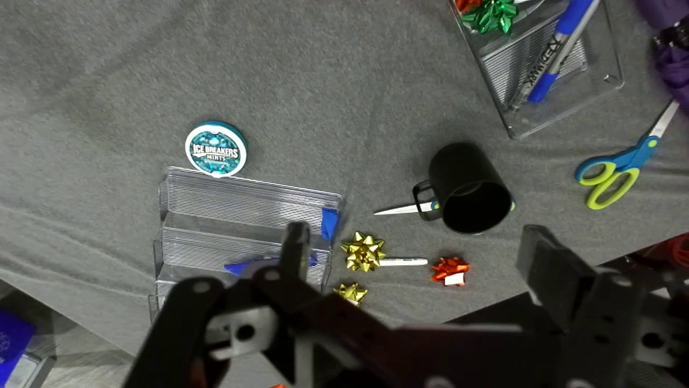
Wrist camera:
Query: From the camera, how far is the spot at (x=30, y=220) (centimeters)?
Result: 59.7
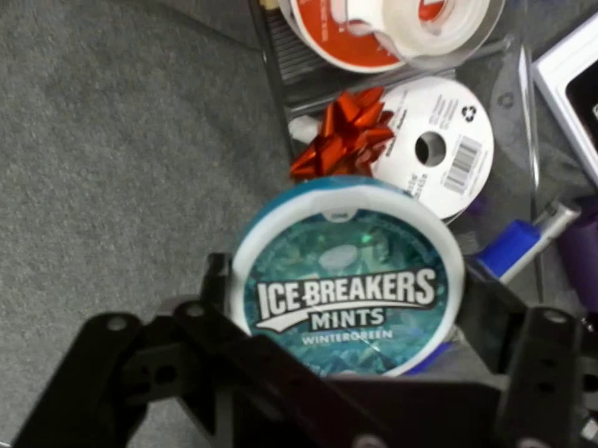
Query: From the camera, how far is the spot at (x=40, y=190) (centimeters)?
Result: 27.4
